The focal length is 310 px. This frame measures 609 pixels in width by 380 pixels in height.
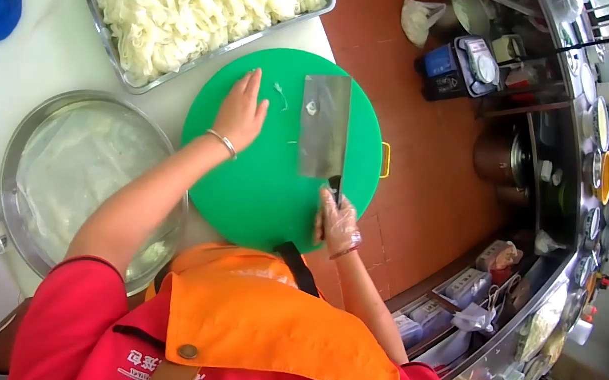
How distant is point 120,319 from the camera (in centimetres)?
21.1

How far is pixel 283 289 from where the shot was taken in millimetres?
299

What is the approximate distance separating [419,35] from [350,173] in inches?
53.29

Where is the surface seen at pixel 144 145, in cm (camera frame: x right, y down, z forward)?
(-31.4, -8.5, 54.2)

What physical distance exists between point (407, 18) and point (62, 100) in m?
1.72

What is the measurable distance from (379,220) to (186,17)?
5.213ft

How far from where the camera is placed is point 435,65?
55.49 inches

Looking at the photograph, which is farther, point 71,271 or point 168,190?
point 168,190

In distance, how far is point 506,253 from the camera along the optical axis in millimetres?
1568

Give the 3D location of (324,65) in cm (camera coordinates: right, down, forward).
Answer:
(4.6, -25.1, 58.9)

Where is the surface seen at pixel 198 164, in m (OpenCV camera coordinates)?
(-0.153, -0.036, 0.423)

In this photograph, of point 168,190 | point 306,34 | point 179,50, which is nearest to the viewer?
point 168,190

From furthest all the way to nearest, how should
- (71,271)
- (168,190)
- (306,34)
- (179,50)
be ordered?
(306,34), (179,50), (168,190), (71,271)

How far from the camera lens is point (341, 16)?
1702 millimetres

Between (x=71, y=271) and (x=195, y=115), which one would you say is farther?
(x=195, y=115)

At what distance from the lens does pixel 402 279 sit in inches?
65.75

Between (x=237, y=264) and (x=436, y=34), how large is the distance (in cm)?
171.4

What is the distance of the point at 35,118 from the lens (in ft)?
1.45

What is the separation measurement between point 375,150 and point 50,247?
73.5cm

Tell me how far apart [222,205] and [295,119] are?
8.55 inches

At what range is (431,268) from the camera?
1.73 metres

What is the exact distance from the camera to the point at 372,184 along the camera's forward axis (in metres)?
0.65
